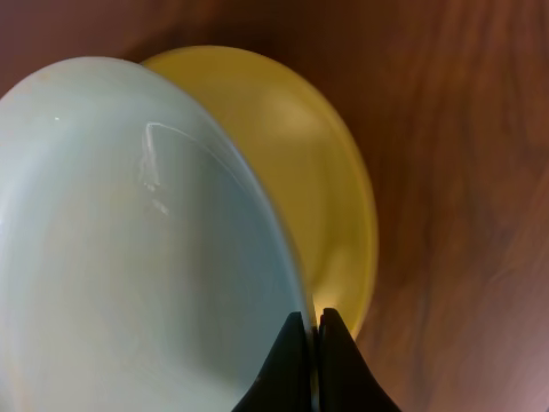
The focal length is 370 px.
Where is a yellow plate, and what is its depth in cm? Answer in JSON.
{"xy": [318, 182], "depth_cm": 17.2}
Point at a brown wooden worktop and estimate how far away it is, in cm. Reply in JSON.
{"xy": [514, 229], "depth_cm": 14.6}
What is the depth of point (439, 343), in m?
0.15
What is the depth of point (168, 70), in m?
0.19
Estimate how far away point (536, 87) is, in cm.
14.5
